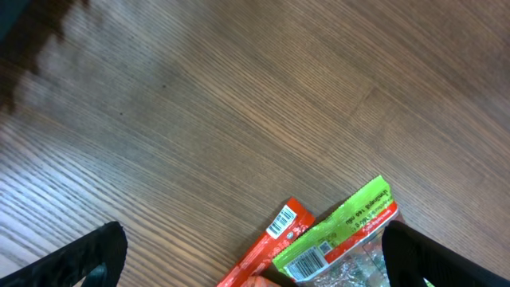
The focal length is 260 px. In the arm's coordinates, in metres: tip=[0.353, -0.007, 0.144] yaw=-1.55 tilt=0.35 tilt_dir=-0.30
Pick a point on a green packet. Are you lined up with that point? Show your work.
Green packet: pixel (367, 210)
Where the gripper would land: (236, 158)
Error right in the image ≈ 0.135 m
Error up in the image ≈ -0.056 m
Image right, in the arm's axes = (cos(yaw), sin(yaw)) = (cos(-1.55), sin(-1.55)) = (0.021, -1.000)
Image up, in the arm's axes = (-sin(yaw), cos(yaw)) = (1.000, 0.021)
Move = error right · image right + error up · image up = 0.135 · (0.021, -1.000) + (-0.056) · (1.000, 0.021) = (-0.053, -0.136) m
Target = tip + move = (0.353, -0.007) + (-0.053, -0.136) = (0.300, -0.143) m
Length of the move = √((-0.053)² + (-0.136)²) = 0.146 m
Lined up (within 0.02 m)? 0.146 ≥ 0.02, so no
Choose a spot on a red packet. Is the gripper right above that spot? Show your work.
Red packet: pixel (292, 222)
Where the gripper would land: (236, 158)
Error right in the image ≈ 0.057 m
Error up in the image ≈ -0.065 m
Image right, in the arm's axes = (cos(yaw), sin(yaw)) = (cos(-1.55), sin(-1.55)) = (0.021, -1.000)
Image up, in the arm's axes = (-sin(yaw), cos(yaw)) = (1.000, 0.021)
Move = error right · image right + error up · image up = 0.057 · (0.021, -1.000) + (-0.065) · (1.000, 0.021) = (-0.064, -0.058) m
Target = tip + move = (0.353, -0.007) + (-0.064, -0.058) = (0.289, -0.065) m
Length of the move = √((-0.064)² + (-0.058)²) = 0.086 m
Lined up (within 0.02 m)? 0.086 ≥ 0.02, so no
